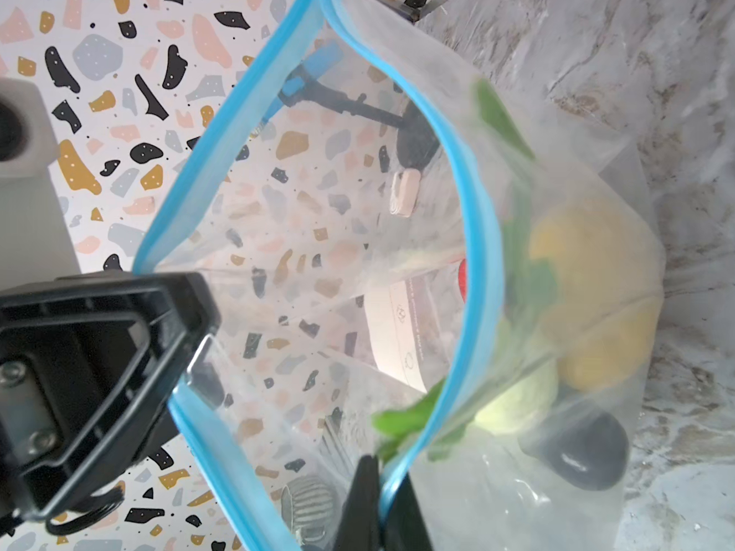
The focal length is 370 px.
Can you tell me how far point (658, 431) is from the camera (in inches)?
9.32

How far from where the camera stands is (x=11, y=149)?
0.135m

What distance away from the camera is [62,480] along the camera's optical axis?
0.117 m

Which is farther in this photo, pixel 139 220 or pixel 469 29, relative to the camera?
pixel 139 220

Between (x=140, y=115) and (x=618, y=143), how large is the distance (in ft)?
2.045

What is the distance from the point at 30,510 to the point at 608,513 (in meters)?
0.313

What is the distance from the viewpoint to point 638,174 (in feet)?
0.853

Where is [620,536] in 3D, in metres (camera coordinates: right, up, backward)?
(0.171, -0.164, -0.251)

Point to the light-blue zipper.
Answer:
(475, 231)

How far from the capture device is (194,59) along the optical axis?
573mm

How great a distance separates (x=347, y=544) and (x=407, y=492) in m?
0.017

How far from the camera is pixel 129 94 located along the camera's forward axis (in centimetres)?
55.7

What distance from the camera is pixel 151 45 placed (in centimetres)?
55.1

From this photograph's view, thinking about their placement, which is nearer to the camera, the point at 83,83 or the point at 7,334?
the point at 7,334

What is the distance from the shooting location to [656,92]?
10.06 inches

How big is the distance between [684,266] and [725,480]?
0.380ft

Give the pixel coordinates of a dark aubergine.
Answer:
(581,450)

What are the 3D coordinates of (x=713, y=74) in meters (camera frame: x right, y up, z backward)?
(0.221, 0.121, -0.225)

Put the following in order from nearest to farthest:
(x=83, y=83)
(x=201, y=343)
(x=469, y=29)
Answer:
(x=201, y=343) → (x=469, y=29) → (x=83, y=83)
